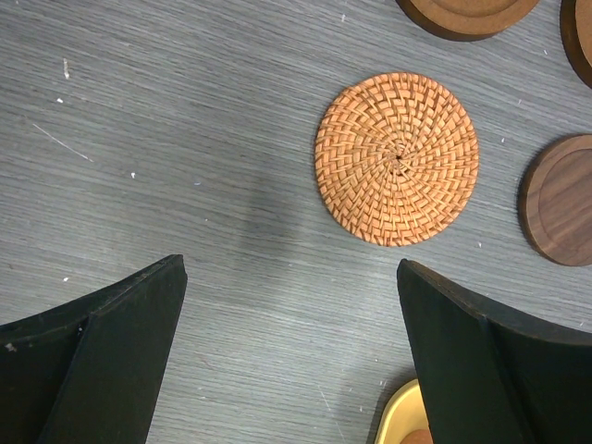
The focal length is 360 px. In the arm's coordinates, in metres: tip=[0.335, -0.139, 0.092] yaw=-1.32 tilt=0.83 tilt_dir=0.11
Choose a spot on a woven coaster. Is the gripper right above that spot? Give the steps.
Woven coaster: pixel (398, 152)
Where the gripper would land: (272, 243)
Gap right in the picture ≈ 0.076 m
Gap up in the picture ≈ 0.057 m
Picture right, in the arm's axes = (cos(yaw), sin(yaw)) = (cos(-1.32), sin(-1.32)) = (0.248, -0.969)
Picture up, in the arm's axes = (-sin(yaw), cos(yaw)) = (0.969, 0.248)
Move = gap right · picture right + gap up · picture up = 0.076 · (0.248, -0.969) + 0.057 · (0.969, 0.248) = (0.074, -0.060) m
Target = tip + move = (0.335, -0.139) + (0.074, -0.060) = (0.409, -0.199) m
Length of the move = √(0.074² + (-0.060)²) = 0.095 m
Lined up (within 0.02 m)? 0.095 ≥ 0.02, so no
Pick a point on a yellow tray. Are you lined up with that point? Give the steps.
Yellow tray: pixel (403, 416)
Where the gripper would land: (272, 243)
Gap right in the picture ≈ 0.088 m
Gap up in the picture ≈ -0.115 m
Picture right, in the arm's axes = (cos(yaw), sin(yaw)) = (cos(-1.32), sin(-1.32)) = (0.248, -0.969)
Picture up, in the arm's axes = (-sin(yaw), cos(yaw)) = (0.969, 0.248)
Move = gap right · picture right + gap up · picture up = 0.088 · (0.248, -0.969) + (-0.115) · (0.969, 0.248) = (-0.090, -0.114) m
Target = tip + move = (0.335, -0.139) + (-0.090, -0.114) = (0.245, -0.253) m
Length of the move = √((-0.090)² + (-0.114)²) = 0.145 m
Lined up (within 0.02 m)? 0.145 ≥ 0.02, so no
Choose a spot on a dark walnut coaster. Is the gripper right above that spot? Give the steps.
Dark walnut coaster: pixel (556, 193)
Where the gripper would land: (272, 243)
Gap right in the picture ≈ 0.189 m
Gap up in the picture ≈ 0.034 m
Picture right, in the arm's axes = (cos(yaw), sin(yaw)) = (cos(-1.32), sin(-1.32)) = (0.248, -0.969)
Picture up, in the arm's axes = (-sin(yaw), cos(yaw)) = (0.969, 0.248)
Move = gap right · picture right + gap up · picture up = 0.189 · (0.248, -0.969) + 0.034 · (0.969, 0.248) = (0.080, -0.175) m
Target = tip + move = (0.335, -0.139) + (0.080, -0.175) = (0.415, -0.314) m
Length of the move = √(0.080² + (-0.175)²) = 0.192 m
Lined up (within 0.02 m)? 0.192 ≥ 0.02, so no
